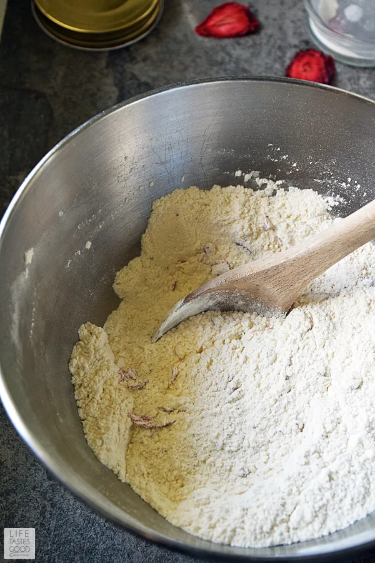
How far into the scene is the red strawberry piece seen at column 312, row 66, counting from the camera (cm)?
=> 46.0
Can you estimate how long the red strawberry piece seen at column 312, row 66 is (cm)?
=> 2.8
